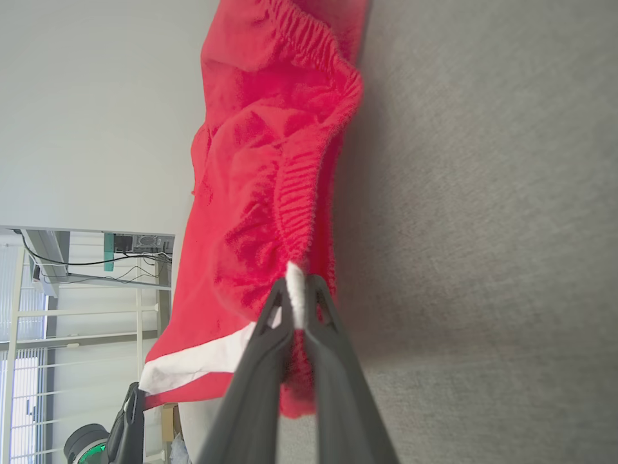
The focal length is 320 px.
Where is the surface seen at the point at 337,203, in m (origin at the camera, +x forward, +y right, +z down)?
(0.151, 0.013, -0.013)

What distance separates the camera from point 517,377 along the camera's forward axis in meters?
0.082

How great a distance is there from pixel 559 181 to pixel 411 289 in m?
0.052

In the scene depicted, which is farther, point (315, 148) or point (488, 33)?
point (315, 148)

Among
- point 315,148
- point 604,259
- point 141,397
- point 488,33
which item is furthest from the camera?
point 141,397

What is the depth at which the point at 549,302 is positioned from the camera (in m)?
0.077

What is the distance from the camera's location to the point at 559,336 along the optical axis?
0.246 ft

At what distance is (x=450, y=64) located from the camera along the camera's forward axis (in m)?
0.104

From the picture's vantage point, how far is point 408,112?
0.387 feet

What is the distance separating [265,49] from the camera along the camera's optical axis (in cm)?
15.8

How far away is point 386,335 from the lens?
0.393ft

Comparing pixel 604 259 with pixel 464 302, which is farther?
pixel 464 302

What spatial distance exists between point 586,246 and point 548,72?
42 millimetres

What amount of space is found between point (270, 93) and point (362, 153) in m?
0.063

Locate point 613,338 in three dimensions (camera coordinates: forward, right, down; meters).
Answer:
(0.066, 0.065, 0.023)

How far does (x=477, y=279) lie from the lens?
0.092m

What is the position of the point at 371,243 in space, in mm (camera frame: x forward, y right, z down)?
(129, 25, 5)

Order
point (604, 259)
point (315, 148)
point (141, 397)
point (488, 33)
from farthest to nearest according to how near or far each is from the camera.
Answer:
1. point (141, 397)
2. point (315, 148)
3. point (488, 33)
4. point (604, 259)

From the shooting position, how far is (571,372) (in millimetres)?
73

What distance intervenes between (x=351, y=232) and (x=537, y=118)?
2.98 inches

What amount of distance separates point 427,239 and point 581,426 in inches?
2.38

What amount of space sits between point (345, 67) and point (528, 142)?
0.085 m

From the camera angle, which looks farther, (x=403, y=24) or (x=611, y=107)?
(x=403, y=24)
